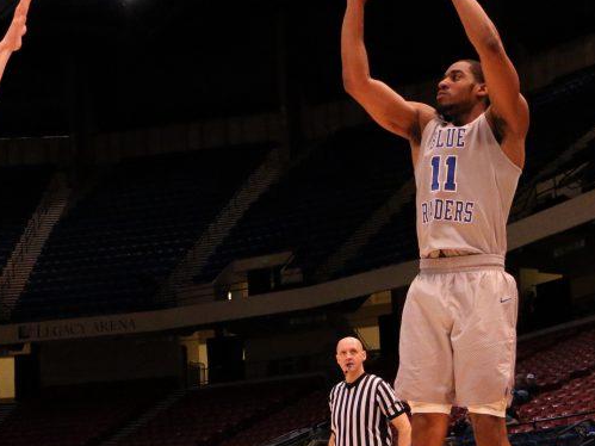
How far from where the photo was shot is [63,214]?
112 ft

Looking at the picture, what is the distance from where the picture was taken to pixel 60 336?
3006cm

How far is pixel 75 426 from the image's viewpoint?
31258mm

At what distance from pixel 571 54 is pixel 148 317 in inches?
515

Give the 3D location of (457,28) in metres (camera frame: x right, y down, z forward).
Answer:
(4.36, -5.29, 30.96)

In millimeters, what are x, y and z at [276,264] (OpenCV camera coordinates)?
(-566, 1092, 29438)

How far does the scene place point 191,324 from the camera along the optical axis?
1164 inches

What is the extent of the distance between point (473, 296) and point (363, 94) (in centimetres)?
88

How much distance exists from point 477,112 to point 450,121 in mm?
111

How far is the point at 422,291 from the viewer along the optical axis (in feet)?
13.7

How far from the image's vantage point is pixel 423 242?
4256 mm

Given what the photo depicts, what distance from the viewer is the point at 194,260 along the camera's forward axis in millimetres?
31212

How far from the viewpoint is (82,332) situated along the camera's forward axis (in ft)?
98.5

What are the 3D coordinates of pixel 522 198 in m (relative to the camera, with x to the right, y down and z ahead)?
(4.85, -0.52, 24.15)

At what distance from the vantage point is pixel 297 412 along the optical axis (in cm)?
2723

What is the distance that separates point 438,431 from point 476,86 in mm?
1340
